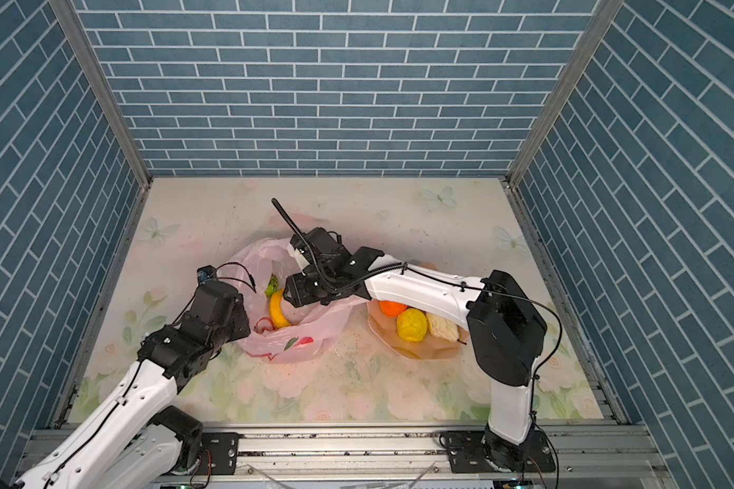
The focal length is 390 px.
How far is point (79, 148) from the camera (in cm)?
93.4
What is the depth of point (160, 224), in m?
1.122
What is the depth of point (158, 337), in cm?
56.5
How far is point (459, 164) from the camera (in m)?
1.244
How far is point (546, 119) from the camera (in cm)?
108.5
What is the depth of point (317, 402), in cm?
81.9
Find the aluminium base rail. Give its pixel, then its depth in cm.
(278, 470), 74.2 cm
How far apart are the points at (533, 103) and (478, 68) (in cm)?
21.3
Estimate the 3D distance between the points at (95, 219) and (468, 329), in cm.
92.2
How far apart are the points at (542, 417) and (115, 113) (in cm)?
125.4
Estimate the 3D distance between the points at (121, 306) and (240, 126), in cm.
57.2
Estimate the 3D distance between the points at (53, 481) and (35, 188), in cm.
58.0
